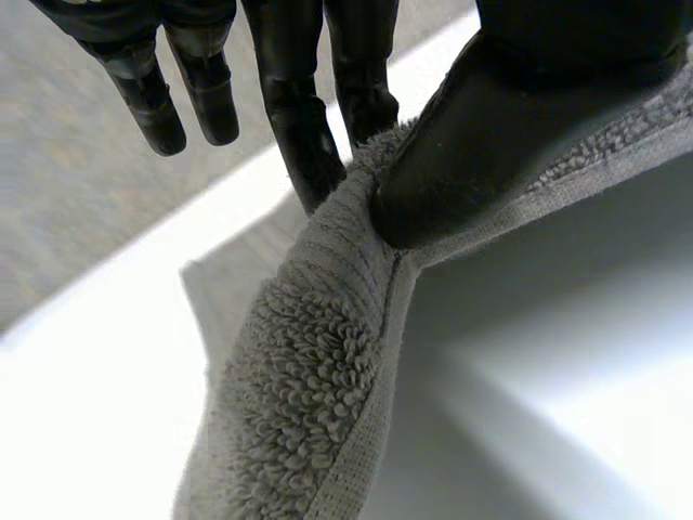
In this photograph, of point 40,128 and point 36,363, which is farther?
point 40,128

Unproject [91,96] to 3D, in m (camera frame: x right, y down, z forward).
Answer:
(-0.357, -0.232, 0.587)

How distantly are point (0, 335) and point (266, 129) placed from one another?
1.674 feet

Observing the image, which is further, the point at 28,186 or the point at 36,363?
the point at 28,186

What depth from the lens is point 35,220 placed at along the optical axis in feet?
1.98

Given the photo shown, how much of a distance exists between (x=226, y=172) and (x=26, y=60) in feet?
0.95

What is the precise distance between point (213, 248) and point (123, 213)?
0.26 m

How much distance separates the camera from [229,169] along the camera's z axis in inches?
27.60

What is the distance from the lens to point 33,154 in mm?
579

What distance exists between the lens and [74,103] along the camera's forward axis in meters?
0.58

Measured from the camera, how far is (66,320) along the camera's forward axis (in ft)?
1.71

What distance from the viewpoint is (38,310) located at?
59.8cm

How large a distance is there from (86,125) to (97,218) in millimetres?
135

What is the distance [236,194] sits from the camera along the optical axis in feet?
1.96

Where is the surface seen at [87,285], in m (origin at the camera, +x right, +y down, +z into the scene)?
(-0.363, 0.030, 0.588)

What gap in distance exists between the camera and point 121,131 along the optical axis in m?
0.62

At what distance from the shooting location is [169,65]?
0.61 m

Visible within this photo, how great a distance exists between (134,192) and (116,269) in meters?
0.14

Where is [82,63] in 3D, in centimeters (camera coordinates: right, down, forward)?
(-35.9, -27.2, 57.1)

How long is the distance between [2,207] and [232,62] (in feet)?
1.26
